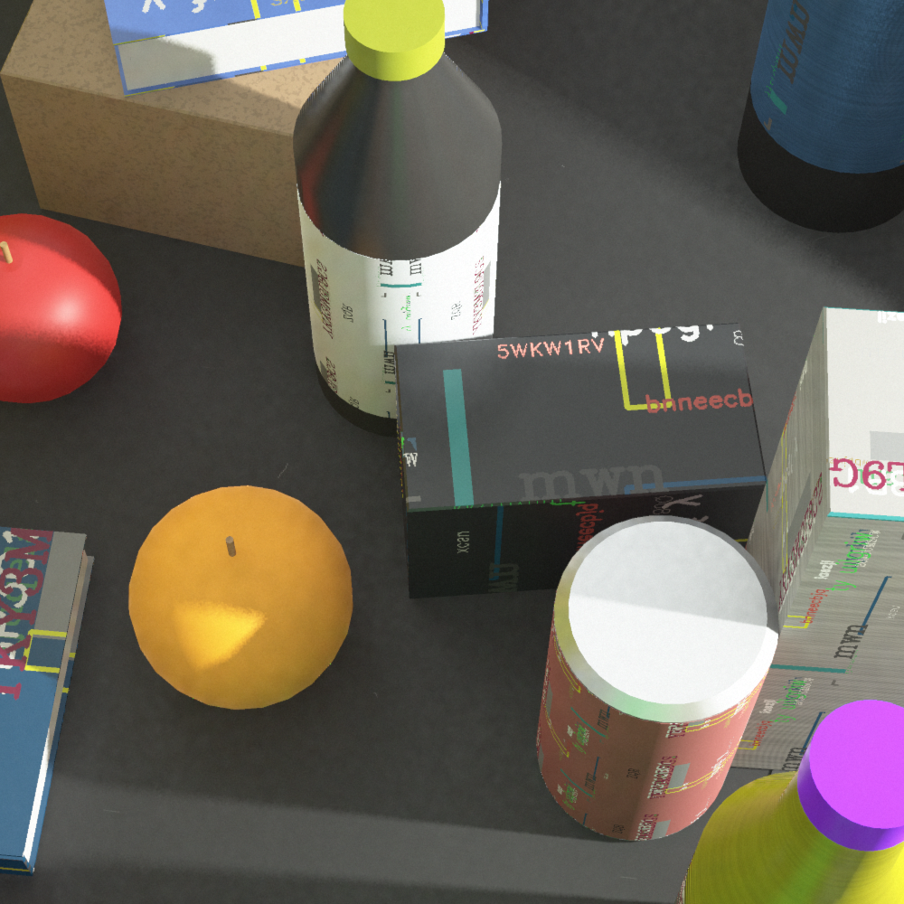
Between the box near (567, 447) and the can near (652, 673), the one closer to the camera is the can.
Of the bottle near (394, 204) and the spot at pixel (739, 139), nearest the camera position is the bottle near (394, 204).
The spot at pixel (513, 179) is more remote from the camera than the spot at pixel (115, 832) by 128 millimeters.
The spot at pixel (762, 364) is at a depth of 760 millimeters.
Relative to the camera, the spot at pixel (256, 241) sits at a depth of 771 millimeters.
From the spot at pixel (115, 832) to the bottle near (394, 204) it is 234 millimeters.
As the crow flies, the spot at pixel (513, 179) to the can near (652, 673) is 290 millimeters.
